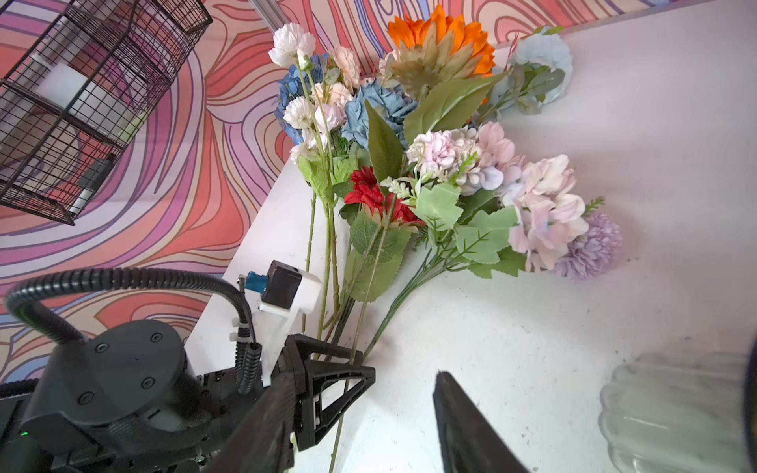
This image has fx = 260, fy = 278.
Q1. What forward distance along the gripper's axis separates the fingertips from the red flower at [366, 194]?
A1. 187 millimeters forward.

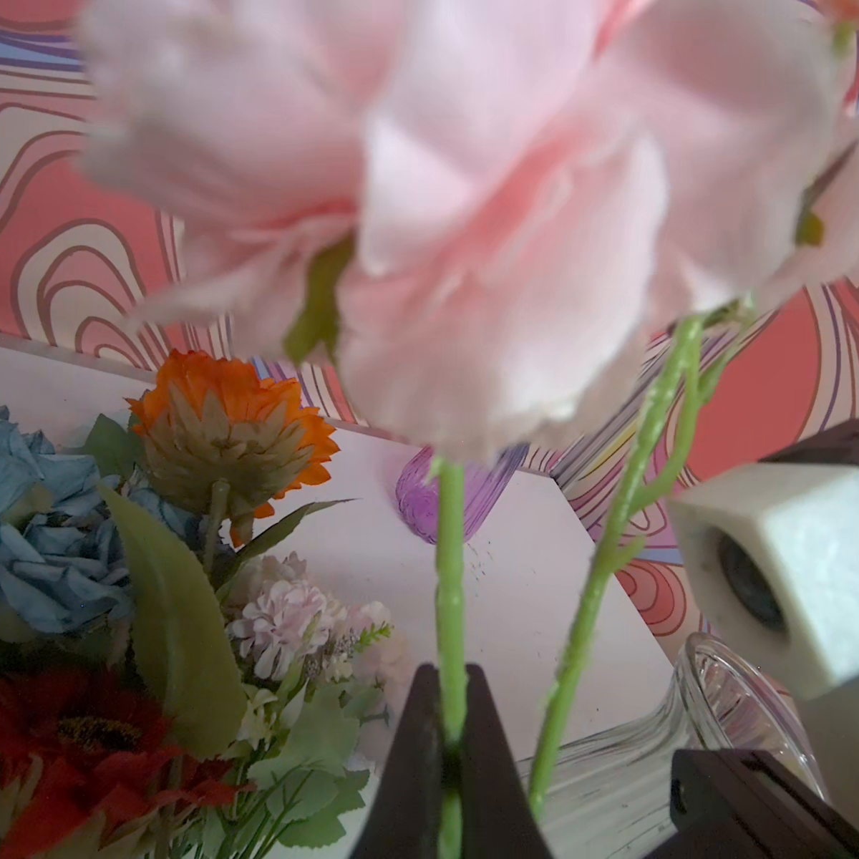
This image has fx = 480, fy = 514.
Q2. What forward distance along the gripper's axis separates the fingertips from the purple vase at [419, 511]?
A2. 361 millimeters forward.

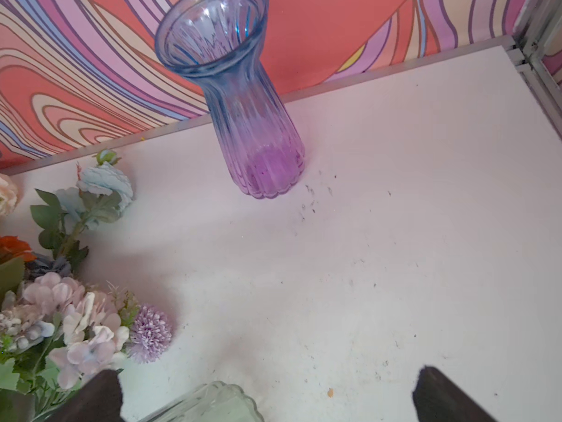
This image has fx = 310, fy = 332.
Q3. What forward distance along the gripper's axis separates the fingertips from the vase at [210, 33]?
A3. 264 millimeters forward.

